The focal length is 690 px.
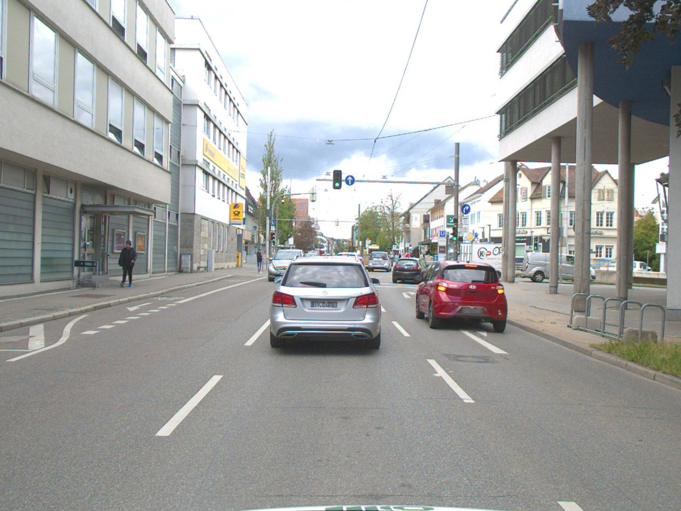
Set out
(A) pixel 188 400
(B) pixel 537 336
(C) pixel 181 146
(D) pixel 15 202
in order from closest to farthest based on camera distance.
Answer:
(A) pixel 188 400, (B) pixel 537 336, (D) pixel 15 202, (C) pixel 181 146

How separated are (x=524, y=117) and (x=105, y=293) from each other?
71.8 ft

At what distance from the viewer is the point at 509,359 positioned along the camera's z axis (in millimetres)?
10705

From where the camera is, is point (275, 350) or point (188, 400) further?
point (275, 350)

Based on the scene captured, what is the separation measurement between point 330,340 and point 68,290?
1595 cm

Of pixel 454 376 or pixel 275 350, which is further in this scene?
pixel 275 350

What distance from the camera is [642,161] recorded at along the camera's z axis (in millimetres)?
38858

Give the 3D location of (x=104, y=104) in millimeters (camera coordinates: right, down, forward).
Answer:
(-8797, -5376, 25610)

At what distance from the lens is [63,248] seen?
24.1 meters

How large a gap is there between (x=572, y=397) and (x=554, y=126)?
2437 centimetres

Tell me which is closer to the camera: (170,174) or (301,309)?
(301,309)

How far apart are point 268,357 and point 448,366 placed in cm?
267

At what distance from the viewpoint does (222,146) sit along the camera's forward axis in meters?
52.3

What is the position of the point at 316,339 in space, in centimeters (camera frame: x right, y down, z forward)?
(-35, 119, 1020)

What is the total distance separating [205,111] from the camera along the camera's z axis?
44.5m

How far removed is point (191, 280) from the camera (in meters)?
35.2

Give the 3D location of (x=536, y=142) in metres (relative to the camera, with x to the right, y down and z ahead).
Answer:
(9.53, -5.25, 33.37)

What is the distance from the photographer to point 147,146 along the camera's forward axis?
31.5 metres

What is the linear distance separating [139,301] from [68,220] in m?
4.92

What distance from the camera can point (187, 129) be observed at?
4246 cm

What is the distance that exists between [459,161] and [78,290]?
2348cm

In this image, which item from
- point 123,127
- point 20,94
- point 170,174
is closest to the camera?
point 20,94

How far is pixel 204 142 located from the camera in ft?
146
